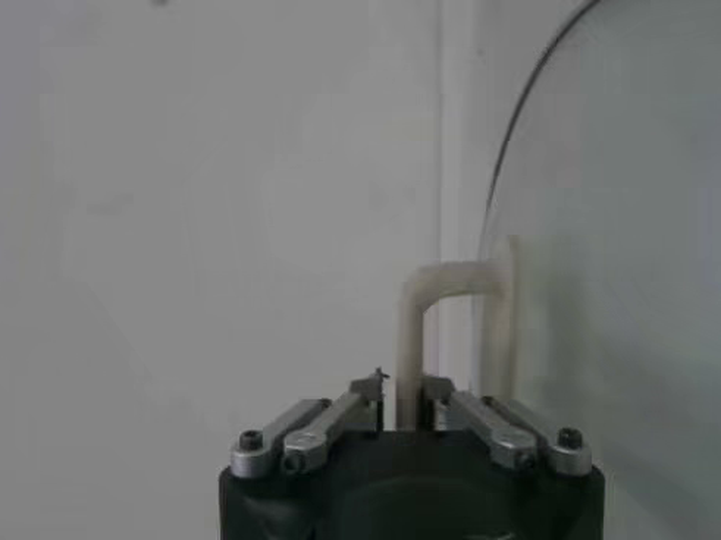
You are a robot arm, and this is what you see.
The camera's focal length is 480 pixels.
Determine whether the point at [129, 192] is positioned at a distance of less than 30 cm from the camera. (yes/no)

No

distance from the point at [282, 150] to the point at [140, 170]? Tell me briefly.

Just about 13.9 cm.

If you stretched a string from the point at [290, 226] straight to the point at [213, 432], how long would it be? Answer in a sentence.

It's about 21.7 cm.

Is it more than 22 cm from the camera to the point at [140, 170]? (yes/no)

Yes

